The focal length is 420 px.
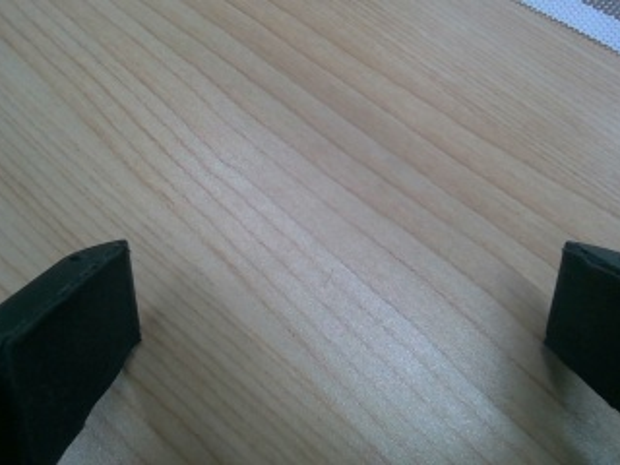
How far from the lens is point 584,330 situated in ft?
0.255

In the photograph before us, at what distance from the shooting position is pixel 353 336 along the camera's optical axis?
99 mm

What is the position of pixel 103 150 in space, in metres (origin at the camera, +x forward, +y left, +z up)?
(0.120, 0.059, 0.024)

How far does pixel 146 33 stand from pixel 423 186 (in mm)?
105

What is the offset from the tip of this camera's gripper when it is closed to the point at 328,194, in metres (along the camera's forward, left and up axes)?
(0.002, 0.002, 0.017)

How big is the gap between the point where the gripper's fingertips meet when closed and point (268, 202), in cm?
2.3

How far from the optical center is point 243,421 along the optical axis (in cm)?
9.1

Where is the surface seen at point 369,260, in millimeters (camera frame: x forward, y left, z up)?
(107, -15, -7)

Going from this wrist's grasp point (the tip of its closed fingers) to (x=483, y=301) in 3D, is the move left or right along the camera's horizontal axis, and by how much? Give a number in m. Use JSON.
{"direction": "right", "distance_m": 0.035}

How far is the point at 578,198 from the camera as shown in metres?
0.115

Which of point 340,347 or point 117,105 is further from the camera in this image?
point 117,105

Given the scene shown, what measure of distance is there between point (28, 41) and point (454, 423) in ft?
0.559

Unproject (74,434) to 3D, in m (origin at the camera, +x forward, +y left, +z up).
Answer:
(0.066, 0.037, -0.032)

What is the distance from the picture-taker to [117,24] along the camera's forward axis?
0.468 feet

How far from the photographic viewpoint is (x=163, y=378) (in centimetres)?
9.4

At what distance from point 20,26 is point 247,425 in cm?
15.0

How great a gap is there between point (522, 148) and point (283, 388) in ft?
0.308

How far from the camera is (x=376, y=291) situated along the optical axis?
0.104m

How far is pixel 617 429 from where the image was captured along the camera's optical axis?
0.092 meters

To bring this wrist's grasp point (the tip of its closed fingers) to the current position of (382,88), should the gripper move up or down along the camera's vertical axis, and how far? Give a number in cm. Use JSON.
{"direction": "up", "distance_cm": 5.1}

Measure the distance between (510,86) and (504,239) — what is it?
5.4 cm

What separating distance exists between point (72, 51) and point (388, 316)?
0.428 ft

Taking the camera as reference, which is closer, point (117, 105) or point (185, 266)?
point (185, 266)

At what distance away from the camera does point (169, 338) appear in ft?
0.322
